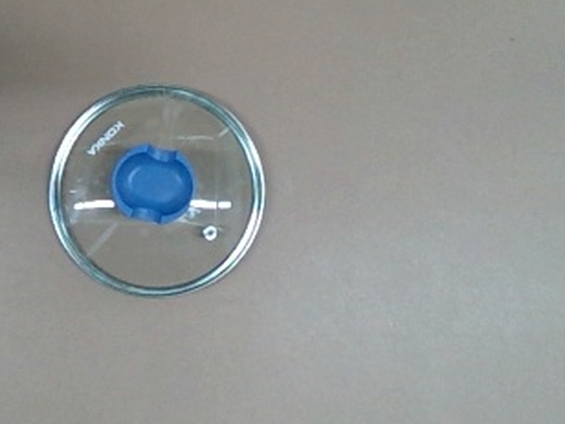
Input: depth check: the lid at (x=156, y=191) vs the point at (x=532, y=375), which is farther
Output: the point at (x=532, y=375)
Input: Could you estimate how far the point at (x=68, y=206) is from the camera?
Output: 56.2cm
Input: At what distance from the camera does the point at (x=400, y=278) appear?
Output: 59.7cm
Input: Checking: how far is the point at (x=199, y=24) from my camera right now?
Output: 58.4cm
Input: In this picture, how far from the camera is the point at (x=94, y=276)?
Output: 56.1cm
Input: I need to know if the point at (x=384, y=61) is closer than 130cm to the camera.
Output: yes
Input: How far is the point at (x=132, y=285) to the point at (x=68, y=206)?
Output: 8.2cm
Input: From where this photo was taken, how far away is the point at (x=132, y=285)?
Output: 56.6cm
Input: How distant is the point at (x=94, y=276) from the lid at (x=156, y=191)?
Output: 10.1cm
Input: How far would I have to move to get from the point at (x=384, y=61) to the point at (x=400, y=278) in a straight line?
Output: 17.9cm
